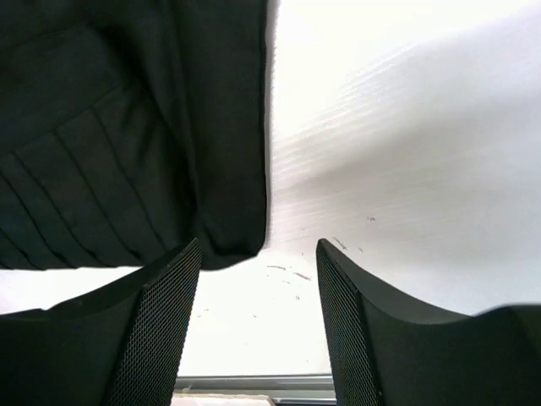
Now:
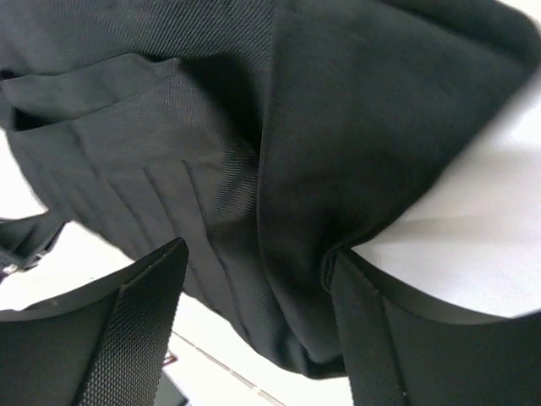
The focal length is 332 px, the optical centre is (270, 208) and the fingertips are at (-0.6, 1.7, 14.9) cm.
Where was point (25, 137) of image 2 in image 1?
out of view
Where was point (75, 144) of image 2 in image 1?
out of view
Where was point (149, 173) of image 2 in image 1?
[58, 133]
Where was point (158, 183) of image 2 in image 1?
[67, 141]
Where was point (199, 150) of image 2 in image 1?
[103, 90]
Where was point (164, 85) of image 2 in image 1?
[74, 43]
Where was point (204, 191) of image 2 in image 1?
[111, 129]
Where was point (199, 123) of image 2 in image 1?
[102, 67]
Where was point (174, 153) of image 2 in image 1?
[83, 102]
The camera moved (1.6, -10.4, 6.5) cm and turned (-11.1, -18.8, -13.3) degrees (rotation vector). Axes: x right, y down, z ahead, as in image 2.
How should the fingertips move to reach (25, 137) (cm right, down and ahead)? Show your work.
Same point in image 1: out of view, so can't triangulate
Depth by eye ≈ 26.4 cm
Right of the camera ≈ -19.8 cm
Down from the camera ≈ -5.7 cm
Offset = (right, down, depth) - fingertips = (-19.8, -5.7, 26.4) - (-0.6, 1.7, 14.9) = (-19.2, -7.4, 11.5) cm
Between the fingers? no
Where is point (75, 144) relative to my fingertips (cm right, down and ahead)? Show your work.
Same point in image 1: out of view, so can't triangulate
Depth by eye ≈ 22.2 cm
Right of the camera ≈ -13.2 cm
Down from the camera ≈ -4.3 cm
Offset = (right, down, depth) - fingertips = (-13.2, -4.3, 22.2) - (-0.6, 1.7, 14.9) = (-12.6, -6.0, 7.3) cm
Between the fingers? no
